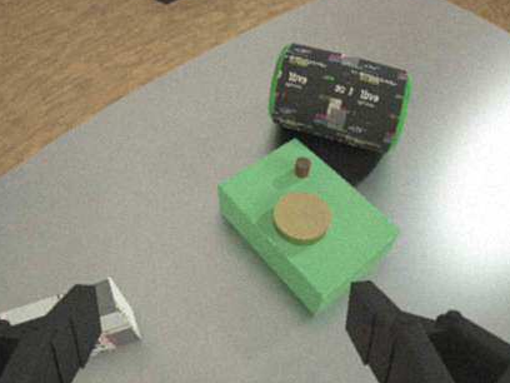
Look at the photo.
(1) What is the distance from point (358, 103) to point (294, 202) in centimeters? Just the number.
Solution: 9.9
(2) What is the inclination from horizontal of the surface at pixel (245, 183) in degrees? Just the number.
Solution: 0
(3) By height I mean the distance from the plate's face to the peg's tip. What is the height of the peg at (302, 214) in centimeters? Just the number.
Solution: 0.8
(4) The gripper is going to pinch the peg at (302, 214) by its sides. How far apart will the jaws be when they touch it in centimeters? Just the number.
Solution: 3.7
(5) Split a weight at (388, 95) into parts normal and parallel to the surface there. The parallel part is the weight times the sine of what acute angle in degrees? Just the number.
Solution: 35
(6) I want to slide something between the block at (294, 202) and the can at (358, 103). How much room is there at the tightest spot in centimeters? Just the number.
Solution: 2.1
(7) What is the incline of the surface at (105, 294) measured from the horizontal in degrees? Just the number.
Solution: 2
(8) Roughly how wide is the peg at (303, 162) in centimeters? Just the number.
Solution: 1.1
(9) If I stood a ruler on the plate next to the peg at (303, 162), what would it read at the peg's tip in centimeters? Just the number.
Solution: 1.1
